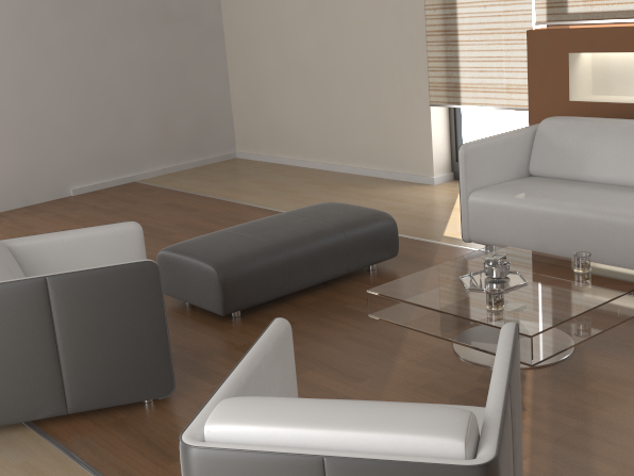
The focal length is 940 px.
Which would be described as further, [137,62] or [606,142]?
[137,62]

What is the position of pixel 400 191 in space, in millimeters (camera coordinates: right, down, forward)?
(654, -371, 7568)

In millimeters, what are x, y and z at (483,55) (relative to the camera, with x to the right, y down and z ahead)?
(1200, -1321, 6999)

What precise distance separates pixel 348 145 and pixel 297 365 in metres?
4.29

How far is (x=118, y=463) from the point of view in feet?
11.6

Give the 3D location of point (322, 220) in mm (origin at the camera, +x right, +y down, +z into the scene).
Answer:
(30, -98, 5456)

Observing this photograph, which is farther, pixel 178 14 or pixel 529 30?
pixel 178 14

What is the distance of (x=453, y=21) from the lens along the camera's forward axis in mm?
7132

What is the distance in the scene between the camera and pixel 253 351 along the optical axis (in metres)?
2.77

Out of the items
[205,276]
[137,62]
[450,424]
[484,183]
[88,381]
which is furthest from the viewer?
[137,62]

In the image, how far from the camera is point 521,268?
448cm

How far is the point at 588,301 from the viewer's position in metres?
4.00

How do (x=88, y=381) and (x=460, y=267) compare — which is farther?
(x=460, y=267)

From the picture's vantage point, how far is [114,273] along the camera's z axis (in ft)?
12.4

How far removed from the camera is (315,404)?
2.30 meters

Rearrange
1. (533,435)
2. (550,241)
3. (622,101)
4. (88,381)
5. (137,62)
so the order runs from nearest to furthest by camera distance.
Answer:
(533,435) < (88,381) < (550,241) < (622,101) < (137,62)

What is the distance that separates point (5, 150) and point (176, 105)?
70.8 inches

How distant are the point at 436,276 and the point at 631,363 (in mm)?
913

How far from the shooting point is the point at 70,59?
8328mm

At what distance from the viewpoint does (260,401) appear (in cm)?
233

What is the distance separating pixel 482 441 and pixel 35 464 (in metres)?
2.06

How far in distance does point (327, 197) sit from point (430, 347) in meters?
3.29

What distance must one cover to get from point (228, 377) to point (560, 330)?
6.23 feet
